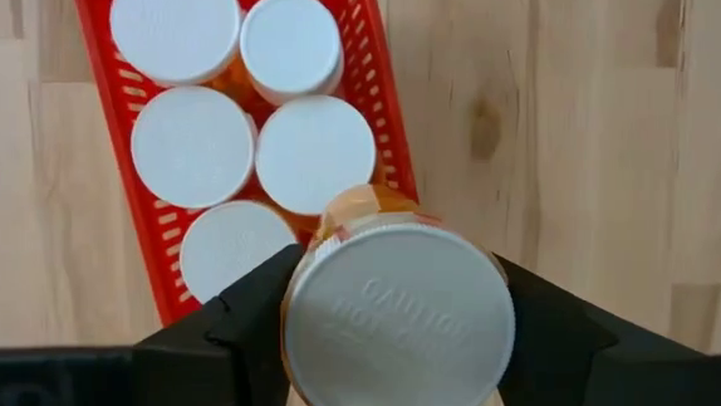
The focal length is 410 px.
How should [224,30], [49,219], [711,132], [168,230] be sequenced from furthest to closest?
1. [711,132]
2. [49,219]
3. [168,230]
4. [224,30]

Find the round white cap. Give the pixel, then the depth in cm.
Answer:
(398, 323), 7.5 cm

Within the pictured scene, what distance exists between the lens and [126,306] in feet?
0.722

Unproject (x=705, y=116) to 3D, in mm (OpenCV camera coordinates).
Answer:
(200, -50, 235)

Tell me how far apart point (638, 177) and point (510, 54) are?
0.104 metres

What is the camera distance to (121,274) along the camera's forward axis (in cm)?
21.8

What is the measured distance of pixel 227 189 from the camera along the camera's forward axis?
150 millimetres

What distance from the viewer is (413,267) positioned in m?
0.074

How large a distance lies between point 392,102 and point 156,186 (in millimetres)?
96

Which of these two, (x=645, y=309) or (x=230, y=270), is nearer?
(x=230, y=270)

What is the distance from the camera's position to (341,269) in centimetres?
7.3

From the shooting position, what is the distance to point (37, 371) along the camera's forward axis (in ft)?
0.112

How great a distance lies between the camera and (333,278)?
0.073 meters

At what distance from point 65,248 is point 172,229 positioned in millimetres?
94

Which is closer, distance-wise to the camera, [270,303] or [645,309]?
[270,303]

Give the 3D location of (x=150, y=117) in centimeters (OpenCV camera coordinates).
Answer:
(-7.7, -3.1, 14.7)

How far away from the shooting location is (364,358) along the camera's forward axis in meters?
0.076
